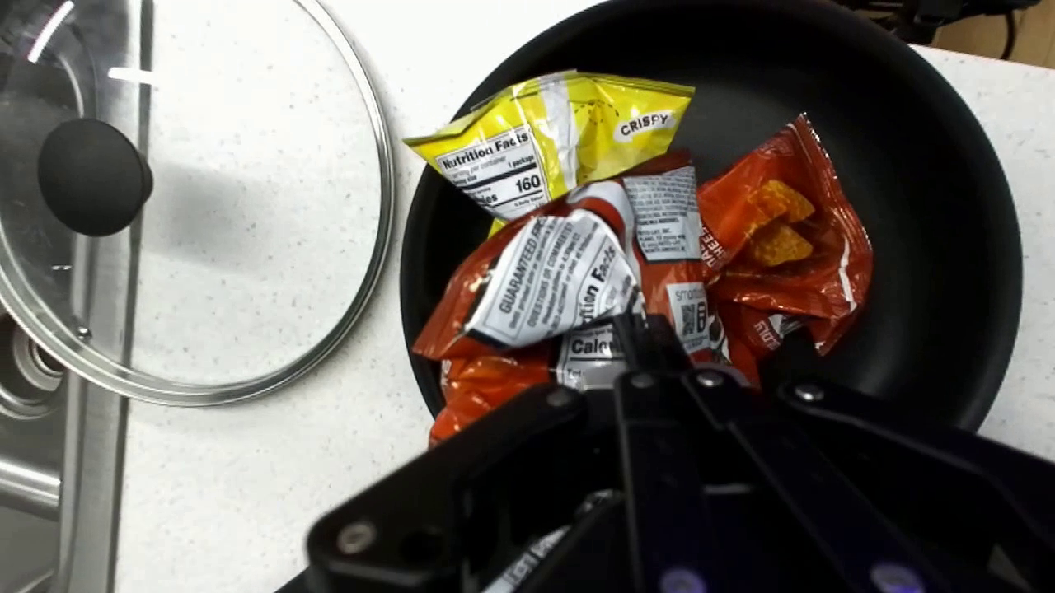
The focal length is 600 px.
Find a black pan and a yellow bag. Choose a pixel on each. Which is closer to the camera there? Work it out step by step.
Black pan: at (778, 58), depth ≈ 29.5 cm
Yellow bag: at (573, 126), depth ≈ 25.6 cm
Depths: 25.6 < 29.5
Closer to the camera: yellow bag
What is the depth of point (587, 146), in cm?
26.0
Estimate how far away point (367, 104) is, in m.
0.342
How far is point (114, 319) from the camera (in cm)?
39.3
